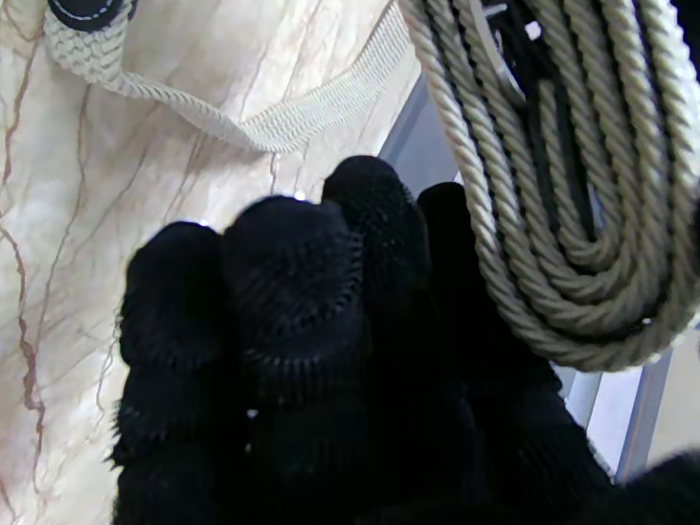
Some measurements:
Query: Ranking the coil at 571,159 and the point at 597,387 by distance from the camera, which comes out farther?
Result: The point at 597,387
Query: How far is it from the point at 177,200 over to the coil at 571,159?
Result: 23.8 centimeters
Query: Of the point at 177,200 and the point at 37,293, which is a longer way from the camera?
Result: The point at 177,200
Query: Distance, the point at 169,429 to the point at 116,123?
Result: 19.0 centimeters
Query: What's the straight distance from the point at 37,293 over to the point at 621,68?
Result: 23.4 centimeters
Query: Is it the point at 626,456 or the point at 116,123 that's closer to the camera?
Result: The point at 116,123
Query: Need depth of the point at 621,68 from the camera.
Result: 8.1 centimeters
